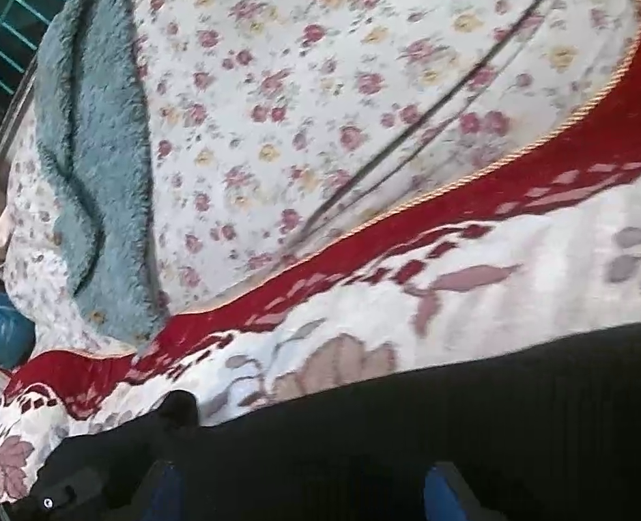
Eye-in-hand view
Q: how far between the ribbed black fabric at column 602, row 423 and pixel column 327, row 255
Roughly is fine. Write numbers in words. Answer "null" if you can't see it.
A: thirty-seven centimetres
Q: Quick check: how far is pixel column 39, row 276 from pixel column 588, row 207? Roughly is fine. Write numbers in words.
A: one hundred centimetres
